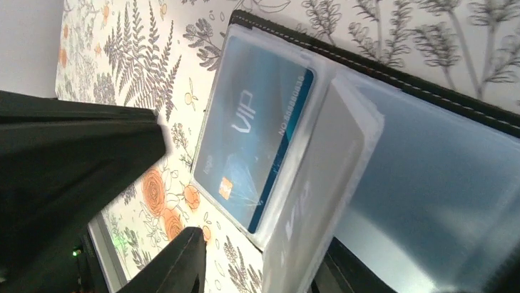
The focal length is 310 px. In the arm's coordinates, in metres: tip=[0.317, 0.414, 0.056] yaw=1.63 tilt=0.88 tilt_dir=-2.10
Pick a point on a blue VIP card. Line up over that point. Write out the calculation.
Blue VIP card: pixel (264, 83)
Where the gripper would land: (336, 215)
Error right in the image ≈ -0.034 m
Error up in the image ≈ 0.058 m
Image right, in the arm's axes = (cos(yaw), sin(yaw)) = (cos(1.63), sin(1.63)) = (-0.059, 0.998)
Image up, in the arm's axes = (-sin(yaw), cos(yaw)) = (-0.998, -0.059)
Move = error right × image right + error up × image up = -0.034 × (-0.059, 0.998) + 0.058 × (-0.998, -0.059) = (-0.056, -0.037) m
Goal = tip + move = (0.317, 0.414) + (-0.056, -0.037) = (0.261, 0.377) m
Length of the move = √((-0.056)² + (-0.037)²) = 0.067 m
Already lined up (within 0.02 m)? 0.067 ≥ 0.02, so no
